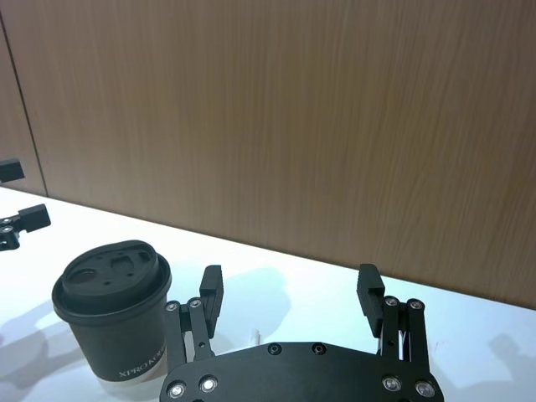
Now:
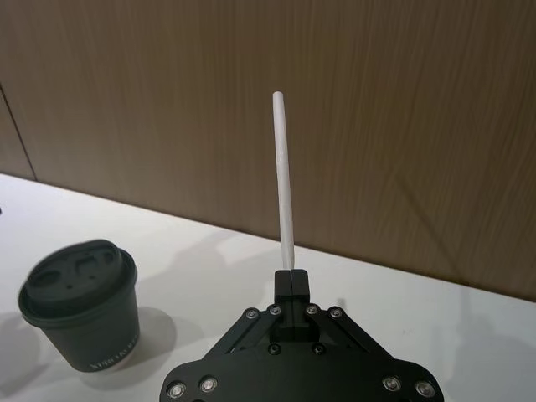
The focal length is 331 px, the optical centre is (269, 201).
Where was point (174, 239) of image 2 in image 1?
[192, 253]
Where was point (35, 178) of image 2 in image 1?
[46, 194]
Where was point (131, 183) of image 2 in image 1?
[148, 197]
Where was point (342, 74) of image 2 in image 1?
[372, 90]
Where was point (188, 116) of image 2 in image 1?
[214, 130]
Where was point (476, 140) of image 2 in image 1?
[502, 153]
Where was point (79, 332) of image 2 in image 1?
[114, 331]
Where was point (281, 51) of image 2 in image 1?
[313, 67]
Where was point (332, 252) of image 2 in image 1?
[352, 268]
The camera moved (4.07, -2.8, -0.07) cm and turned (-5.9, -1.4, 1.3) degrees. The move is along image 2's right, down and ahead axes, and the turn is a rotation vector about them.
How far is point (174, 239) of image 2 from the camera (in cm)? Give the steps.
In image 1: (192, 253)
Lens distortion: small
Corrected for the turn = (192, 253) rotated by (5.9, 1.4, -1.3) degrees = (202, 220)
Parallax in x = 202 - 174 = 28 px
Pixels from centre = 202 - 269 = -67 px
Depth = (focal length * move right - pixels from centre * move ahead) / parallax = (331 * 4.07 - (-67) * (-0.07)) / 28 = (1347.17 - 4.69) / 28 = 1342.48 / 28 = 47.9 cm
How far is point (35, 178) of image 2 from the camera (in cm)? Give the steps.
In image 1: (46, 194)
Lens distortion: small
Corrected for the turn = (46, 194) rotated by (5.9, 1.4, -1.3) degrees = (56, 165)
Parallax in x = 56 - 35 = 21 px
Pixels from centre = 56 - 269 = -213 px
Depth = (focal length * move right - pixels from centre * move ahead) / parallax = (331 * 4.07 - (-213) * (-0.07)) / 21 = (1347.17 - 14.91) / 21 = 1332.26 / 21 = 63.4 cm
